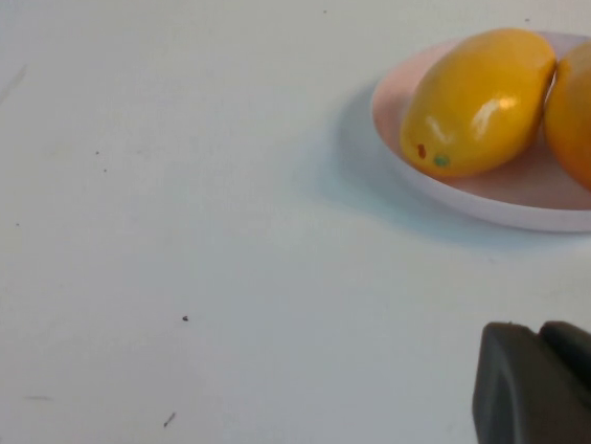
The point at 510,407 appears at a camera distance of 8 cm.
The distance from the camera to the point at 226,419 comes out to 25 cm.
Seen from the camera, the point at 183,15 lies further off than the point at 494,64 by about 24 cm.
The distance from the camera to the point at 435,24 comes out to 48 cm.
